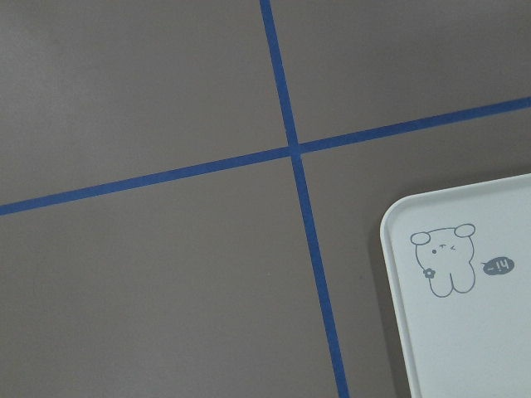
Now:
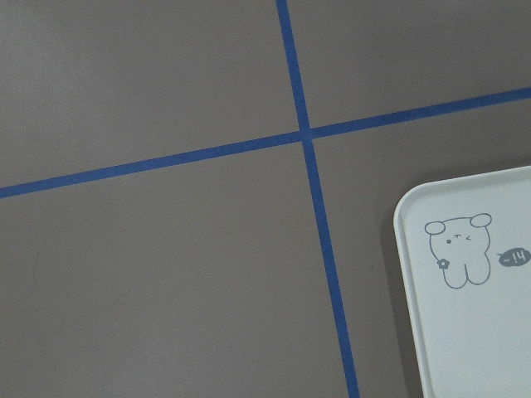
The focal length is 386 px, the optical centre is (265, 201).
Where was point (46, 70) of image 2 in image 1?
[43, 91]
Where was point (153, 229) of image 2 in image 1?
[149, 243]
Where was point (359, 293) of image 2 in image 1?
[348, 303]
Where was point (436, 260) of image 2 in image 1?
[422, 270]
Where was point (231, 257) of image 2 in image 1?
[224, 269]
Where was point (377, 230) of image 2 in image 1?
[364, 241]
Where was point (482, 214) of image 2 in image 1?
[466, 224]
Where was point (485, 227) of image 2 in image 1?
[469, 237]
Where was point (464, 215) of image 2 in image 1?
[448, 225]
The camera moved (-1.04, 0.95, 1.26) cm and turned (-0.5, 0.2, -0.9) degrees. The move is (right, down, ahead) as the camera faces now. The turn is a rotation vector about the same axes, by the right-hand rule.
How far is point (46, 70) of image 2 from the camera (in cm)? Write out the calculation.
Same point in image 1: (43, 91)
Lens distortion: small
Corrected for the turn = (43, 91) rotated by (0.5, -0.2, 0.9) degrees = (42, 84)
Shift in y = 84 - 70 = 14 px
Pixels from centre = 84 - 201 = -117 px
Depth = (focal length * move down - pixels from centre * move ahead) / shift = (386 * 0.95 - (-117) * 1.26) / 14 = (366.7 - (-147.42)) / 14 = 514.12 / 14 = 36.7 cm
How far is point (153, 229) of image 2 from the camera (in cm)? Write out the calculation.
Same point in image 1: (149, 243)
Lens distortion: small
Corrected for the turn = (149, 243) rotated by (0.5, -0.2, 0.9) degrees = (147, 238)
Shift in y = 238 - 229 = 9 px, too small to triangulate
Estimated depth: about 36.6 cm
